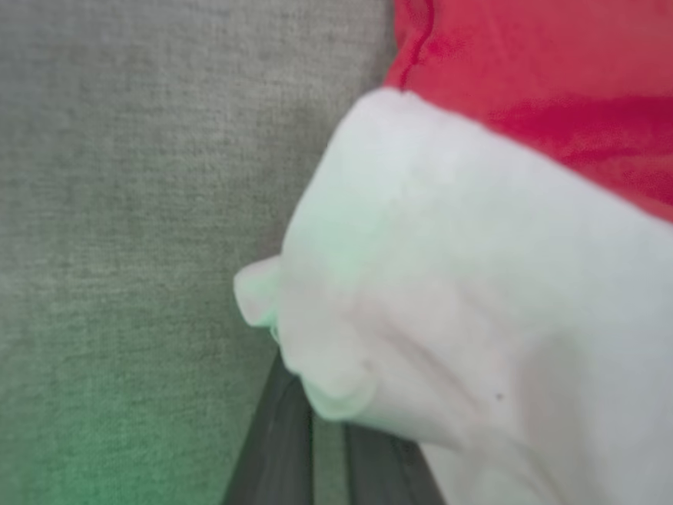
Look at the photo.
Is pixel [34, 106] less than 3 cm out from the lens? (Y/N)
N
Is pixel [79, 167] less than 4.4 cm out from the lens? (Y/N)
N
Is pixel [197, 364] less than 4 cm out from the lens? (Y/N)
N
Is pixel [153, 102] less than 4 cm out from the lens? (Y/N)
N
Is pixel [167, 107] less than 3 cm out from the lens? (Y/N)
N
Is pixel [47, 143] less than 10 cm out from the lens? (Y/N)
Y
